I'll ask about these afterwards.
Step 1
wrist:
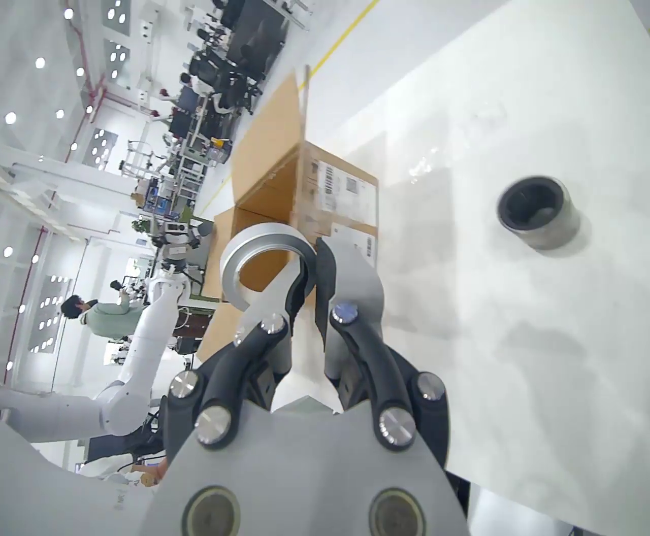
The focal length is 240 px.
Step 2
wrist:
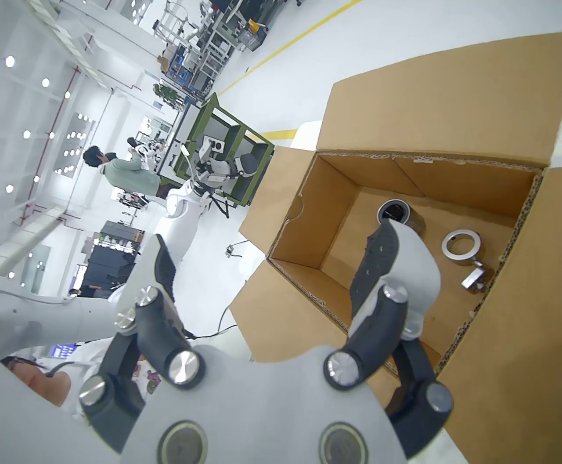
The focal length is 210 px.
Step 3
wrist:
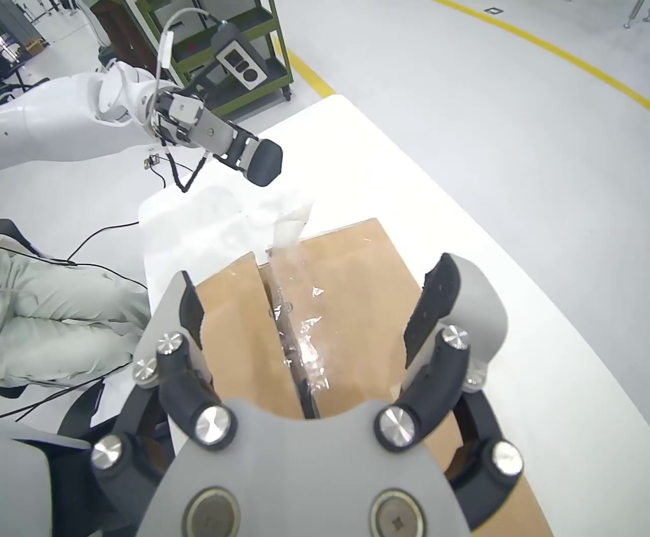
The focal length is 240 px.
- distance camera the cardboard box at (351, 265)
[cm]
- 24 centimetres
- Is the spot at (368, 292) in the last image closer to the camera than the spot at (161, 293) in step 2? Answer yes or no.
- no
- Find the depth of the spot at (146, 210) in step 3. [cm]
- 59 centimetres
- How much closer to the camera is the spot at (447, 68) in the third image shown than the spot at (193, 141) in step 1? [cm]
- 285 centimetres
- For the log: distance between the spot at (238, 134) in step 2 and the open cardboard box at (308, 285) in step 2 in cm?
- 169 centimetres
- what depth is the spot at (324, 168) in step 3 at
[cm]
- 51 centimetres
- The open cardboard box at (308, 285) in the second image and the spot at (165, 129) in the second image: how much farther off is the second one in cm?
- 497 centimetres
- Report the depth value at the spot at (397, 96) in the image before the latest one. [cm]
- 26 centimetres
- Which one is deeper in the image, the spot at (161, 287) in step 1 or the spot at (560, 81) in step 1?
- the spot at (161, 287) in step 1
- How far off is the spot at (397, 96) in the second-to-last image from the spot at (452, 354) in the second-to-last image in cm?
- 30 centimetres
